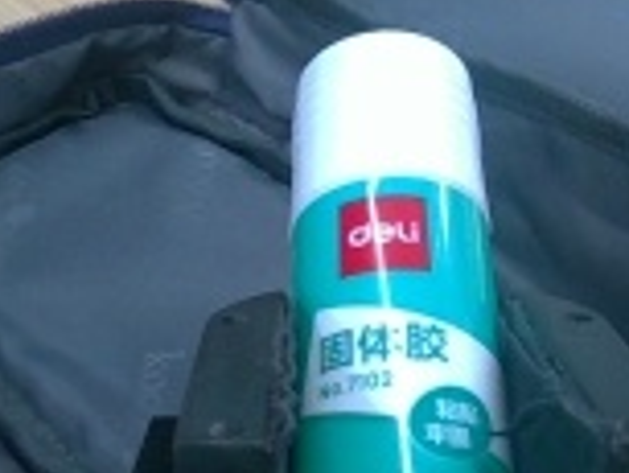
Compute the depth of point x=544, y=203 in camera coordinates.
=> Approximately 7.8 inches.
In this image, which is closer: the glue stick near x=380, y=421 or the open pencil case near x=67, y=273?
=> The glue stick.
Distance, the open pencil case near x=67, y=273 to point x=544, y=203?
=> Approximately 4.4 inches.
is point x=191, y=355 more distant from the lens than point x=162, y=84
Write 1 for yes and 0 for no.
=> 0
Given point x=602, y=203 and point x=367, y=187, return the one closer to the camera.
=> Point x=367, y=187.
Distance of point x=96, y=137 from camera < 6 inches? Write 1 for yes and 0 for no.
=> 0
What's the length of the vector from the glue stick near x=380, y=421 to point x=162, y=84?
=> Approximately 7.2 inches.
